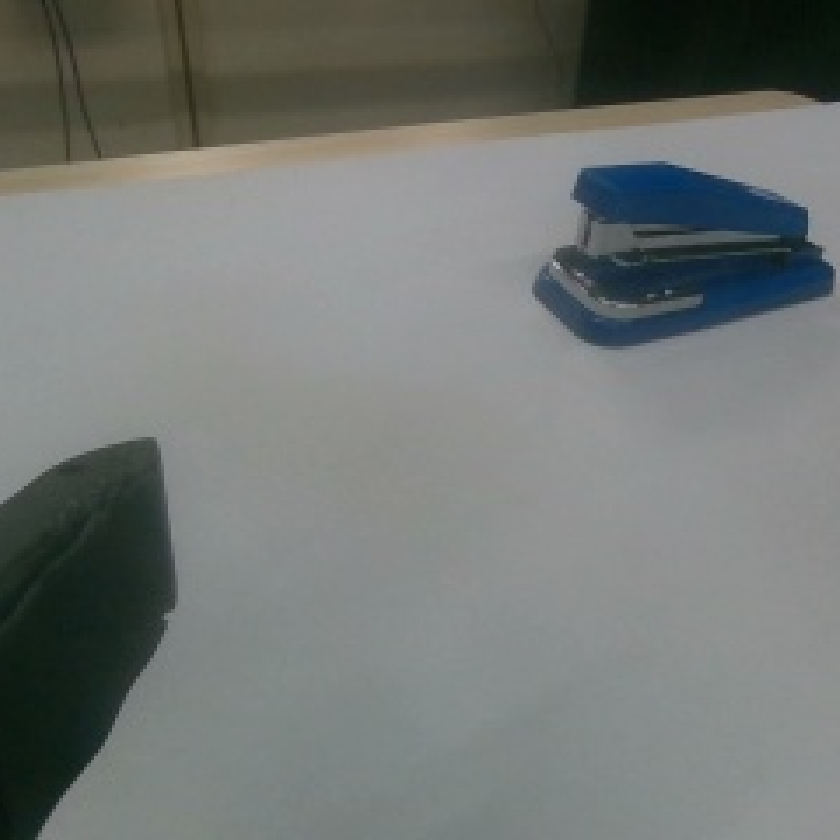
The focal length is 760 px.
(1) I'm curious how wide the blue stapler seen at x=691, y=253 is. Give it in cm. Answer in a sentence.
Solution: In reality, the blue stapler seen at x=691, y=253 is 6.6 centimeters wide.
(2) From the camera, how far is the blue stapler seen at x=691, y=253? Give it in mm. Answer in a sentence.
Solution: From the viewpoint of this photo, the blue stapler seen at x=691, y=253 is 306 millimeters away.
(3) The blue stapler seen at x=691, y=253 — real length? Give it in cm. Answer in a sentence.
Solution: The true length of the blue stapler seen at x=691, y=253, not its pixel size, is 11.7 centimeters.
